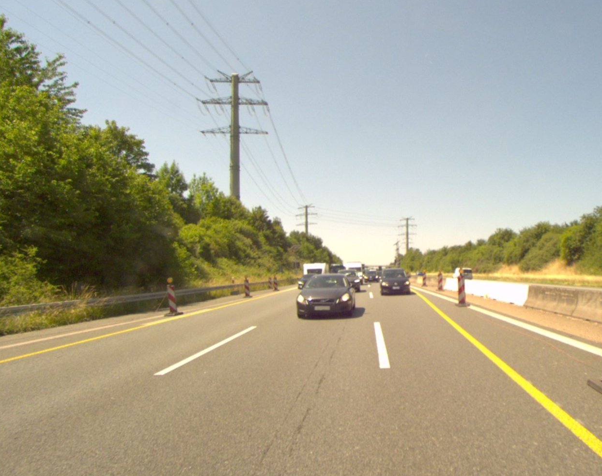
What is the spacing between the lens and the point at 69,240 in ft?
68.1

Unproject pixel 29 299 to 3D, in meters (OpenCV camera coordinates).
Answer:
(-9.16, 2.28, 17.46)

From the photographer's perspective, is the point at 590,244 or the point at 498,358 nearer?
the point at 498,358

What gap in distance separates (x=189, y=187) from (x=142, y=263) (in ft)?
102

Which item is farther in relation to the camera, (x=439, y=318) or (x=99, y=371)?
(x=439, y=318)

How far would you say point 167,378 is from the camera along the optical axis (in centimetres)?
756

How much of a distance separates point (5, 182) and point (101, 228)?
19.3 ft

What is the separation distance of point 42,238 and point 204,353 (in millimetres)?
15793

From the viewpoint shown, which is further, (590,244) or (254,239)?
(254,239)

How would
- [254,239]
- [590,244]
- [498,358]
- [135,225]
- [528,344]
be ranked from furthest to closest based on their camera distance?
[254,239] > [590,244] > [135,225] > [528,344] > [498,358]

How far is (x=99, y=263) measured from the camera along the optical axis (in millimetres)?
25340

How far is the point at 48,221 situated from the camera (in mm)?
21058

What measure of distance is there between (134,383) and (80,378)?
48.2 inches

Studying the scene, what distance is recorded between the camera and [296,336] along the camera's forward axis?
11.3 m

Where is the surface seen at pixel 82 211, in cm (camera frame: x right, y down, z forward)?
(-916, -105, 2172)

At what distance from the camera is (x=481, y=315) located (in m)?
13.5

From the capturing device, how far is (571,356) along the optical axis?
6933 millimetres

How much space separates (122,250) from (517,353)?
946 inches

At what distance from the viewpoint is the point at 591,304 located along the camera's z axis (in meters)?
10.5

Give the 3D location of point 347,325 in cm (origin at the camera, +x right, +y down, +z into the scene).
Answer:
(147, 265, 1298)

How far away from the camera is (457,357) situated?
7.52 metres

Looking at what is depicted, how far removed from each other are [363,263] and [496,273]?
36.9 meters

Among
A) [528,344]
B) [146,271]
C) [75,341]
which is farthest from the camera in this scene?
[146,271]
